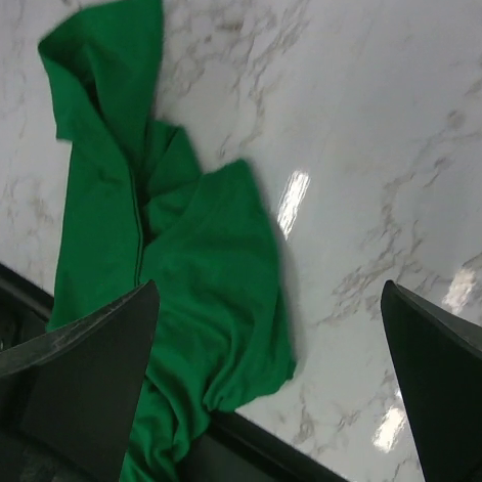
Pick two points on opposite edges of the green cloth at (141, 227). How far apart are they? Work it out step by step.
Physical span ≈ 36.9 cm
Opposite edges: (63, 24), (212, 409)
Span in the image = √((212 - 63)² + (409 - 24)²) = 413 px
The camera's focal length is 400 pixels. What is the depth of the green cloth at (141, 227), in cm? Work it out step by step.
Distance from the camera = focal length · physical span / span in the image = 400 · 36.9 / 413 = 35.7 cm
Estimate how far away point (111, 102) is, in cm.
32.9
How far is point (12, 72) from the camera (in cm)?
41.6
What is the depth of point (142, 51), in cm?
34.7
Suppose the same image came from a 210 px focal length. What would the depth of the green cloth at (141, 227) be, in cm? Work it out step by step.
Distance from the camera = focal length · physical span / span in the image = 210 · 36.9 / 413 = 18.8 cm
